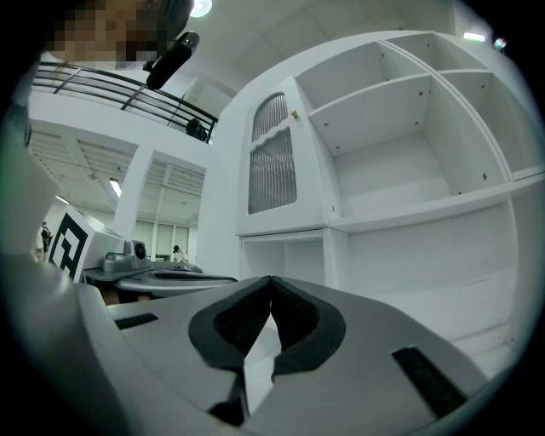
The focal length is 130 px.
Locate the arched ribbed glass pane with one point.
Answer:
(273, 162)

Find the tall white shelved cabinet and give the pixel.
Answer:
(426, 209)

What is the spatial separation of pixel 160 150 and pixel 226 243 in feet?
4.87

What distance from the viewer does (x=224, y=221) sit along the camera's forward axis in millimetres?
1024

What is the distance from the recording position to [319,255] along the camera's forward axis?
0.45 metres

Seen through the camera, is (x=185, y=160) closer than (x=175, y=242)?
Yes

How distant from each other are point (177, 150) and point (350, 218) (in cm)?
200.1

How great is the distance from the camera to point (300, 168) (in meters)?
0.29

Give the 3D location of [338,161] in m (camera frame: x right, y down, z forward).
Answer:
(0.267, -0.221, 0.467)

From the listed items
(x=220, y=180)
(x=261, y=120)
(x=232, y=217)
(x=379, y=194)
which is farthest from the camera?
(x=220, y=180)

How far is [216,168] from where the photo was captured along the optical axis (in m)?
1.39

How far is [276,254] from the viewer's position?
506 mm

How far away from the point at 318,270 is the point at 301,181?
33.7cm

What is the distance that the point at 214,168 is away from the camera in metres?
1.46

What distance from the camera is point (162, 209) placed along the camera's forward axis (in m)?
3.62

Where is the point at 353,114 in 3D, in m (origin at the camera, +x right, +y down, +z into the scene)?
(0.235, -0.294, 0.279)

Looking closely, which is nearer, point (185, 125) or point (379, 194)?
point (379, 194)

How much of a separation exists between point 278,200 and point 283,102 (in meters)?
0.37

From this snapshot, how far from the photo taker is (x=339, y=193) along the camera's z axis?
1.335 feet
